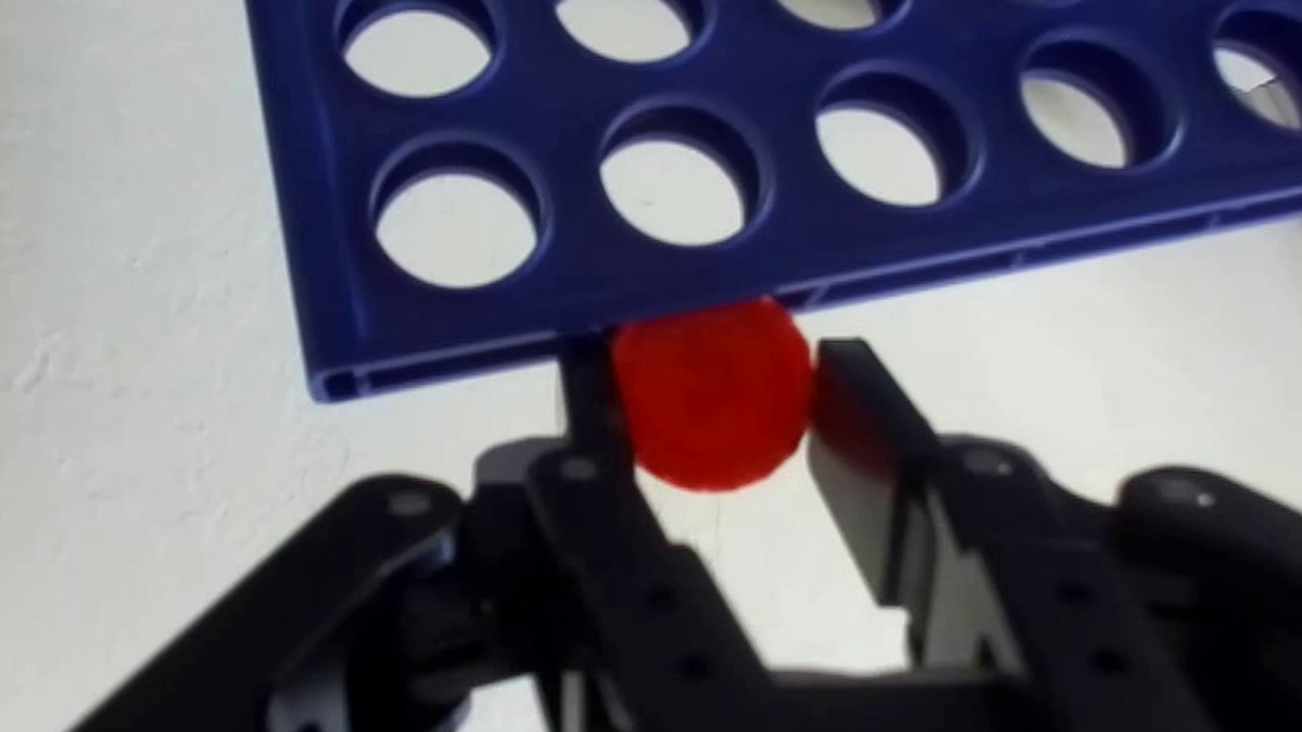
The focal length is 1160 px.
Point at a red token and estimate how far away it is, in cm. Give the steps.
Location: (711, 426)
Endpoints: (702, 310), (738, 490)
Span in the image = sqrt((738 - 702)^2 + (490 - 310)^2) = 184 px
Actual span: about 2.6 cm
Depth = focal length * actual span / span in the image = 1160 * 2.6 / 184 = 16.4 cm
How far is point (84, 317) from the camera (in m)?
0.268
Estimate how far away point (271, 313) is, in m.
0.301
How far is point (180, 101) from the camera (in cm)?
30.8
